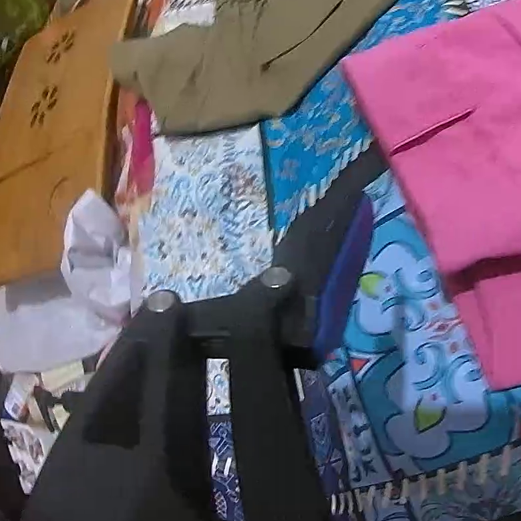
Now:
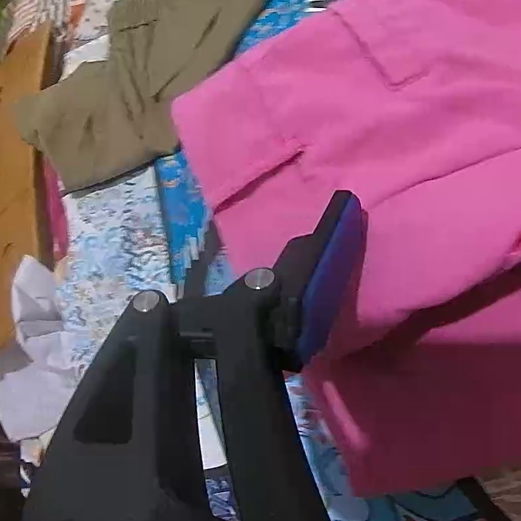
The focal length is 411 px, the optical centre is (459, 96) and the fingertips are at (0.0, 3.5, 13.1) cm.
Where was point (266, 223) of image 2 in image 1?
[443, 164]
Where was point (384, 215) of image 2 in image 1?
out of view
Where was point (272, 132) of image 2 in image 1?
[446, 94]
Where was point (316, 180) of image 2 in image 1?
[486, 134]
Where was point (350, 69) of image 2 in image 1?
[510, 56]
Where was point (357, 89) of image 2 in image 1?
[516, 71]
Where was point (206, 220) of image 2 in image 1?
[335, 169]
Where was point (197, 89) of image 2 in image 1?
[365, 54]
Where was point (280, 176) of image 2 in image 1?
[453, 128]
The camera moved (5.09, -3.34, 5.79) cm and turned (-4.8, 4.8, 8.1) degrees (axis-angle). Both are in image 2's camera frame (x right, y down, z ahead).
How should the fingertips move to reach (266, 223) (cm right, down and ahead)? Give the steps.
In image 1: (443, 164)
Lens distortion: too large to triangulate
Estimated depth ≈ 14.3 cm
Right of the camera ≈ -7.6 cm
Down from the camera ≈ 5.0 cm
From the fingertips = (right, down, depth) - fingertips = (-7.6, 5.0, 14.3) - (0.0, 3.5, 13.1) = (-7.6, 1.5, 1.2) cm
Between the fingers? no
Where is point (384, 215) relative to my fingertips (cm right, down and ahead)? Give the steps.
In image 1: out of view, so can't triangulate
Estimated depth ≈ 13.2 cm
Right of the camera ≈ -2.5 cm
Down from the camera ≈ 4.0 cm
From the fingertips = (right, down, depth) - fingertips = (-2.5, 4.0, 13.2) - (0.0, 3.5, 13.1) = (-2.5, 0.5, 0.1) cm
Between the fingers? maybe
